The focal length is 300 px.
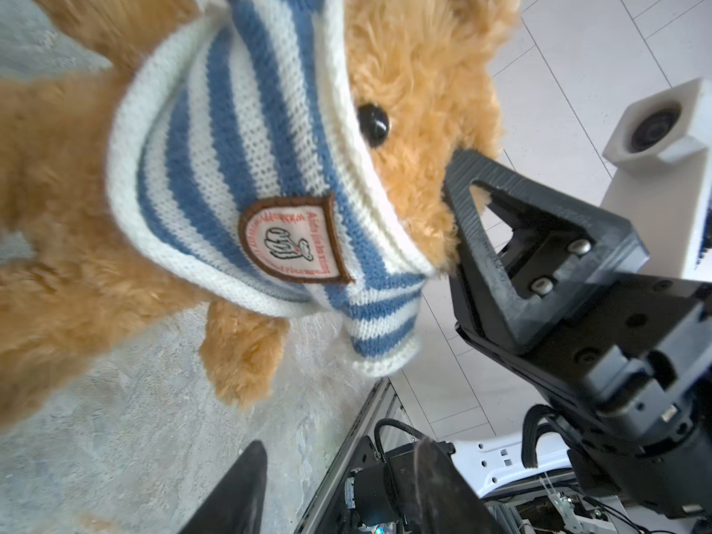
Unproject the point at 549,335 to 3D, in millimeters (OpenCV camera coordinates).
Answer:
(78, 26, 123)

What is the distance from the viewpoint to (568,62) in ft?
1.93

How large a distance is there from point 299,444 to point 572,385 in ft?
1.17

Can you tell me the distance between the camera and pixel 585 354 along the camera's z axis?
0.353 feet

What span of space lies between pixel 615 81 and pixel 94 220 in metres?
0.78

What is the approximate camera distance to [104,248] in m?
0.10

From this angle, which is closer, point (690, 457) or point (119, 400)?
point (690, 457)

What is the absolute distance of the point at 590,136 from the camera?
58.6 cm

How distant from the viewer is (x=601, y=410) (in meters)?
0.10

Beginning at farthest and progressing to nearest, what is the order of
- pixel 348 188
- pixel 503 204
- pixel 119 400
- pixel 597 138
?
1. pixel 597 138
2. pixel 119 400
3. pixel 503 204
4. pixel 348 188

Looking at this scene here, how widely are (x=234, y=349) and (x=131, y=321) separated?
0.135 feet

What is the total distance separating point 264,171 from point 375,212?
0.107 ft

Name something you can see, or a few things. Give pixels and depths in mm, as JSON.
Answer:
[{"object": "badge", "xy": [293, 240], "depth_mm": 87}, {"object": "golden-brown teddy bear", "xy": [418, 69], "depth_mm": 94}, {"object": "blue-and-white striped shirt", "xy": [214, 152], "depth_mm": 82}]

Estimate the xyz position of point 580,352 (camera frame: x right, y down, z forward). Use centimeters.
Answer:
(8.0, 2.9, 11.0)

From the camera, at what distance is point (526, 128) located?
0.61 meters

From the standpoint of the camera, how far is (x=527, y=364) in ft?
0.40

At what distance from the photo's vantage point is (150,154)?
8.5cm

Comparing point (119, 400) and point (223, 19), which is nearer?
point (223, 19)
